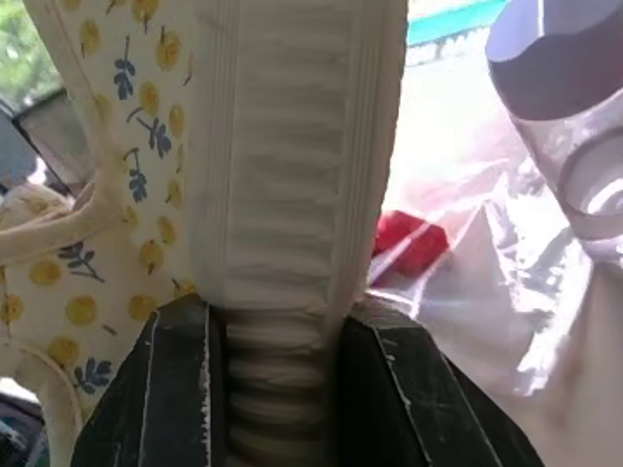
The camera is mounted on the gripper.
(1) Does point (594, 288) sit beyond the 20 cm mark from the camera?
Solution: yes
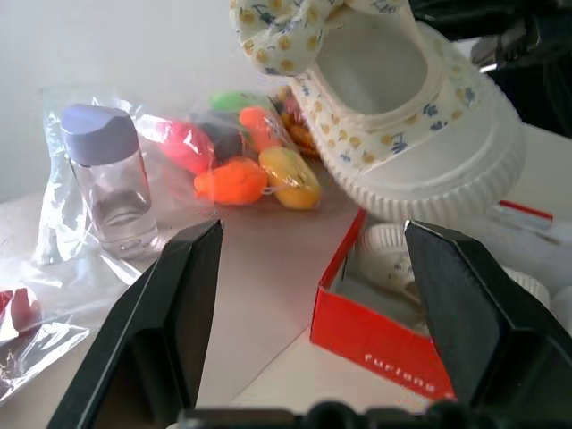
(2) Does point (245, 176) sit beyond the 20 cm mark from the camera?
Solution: yes
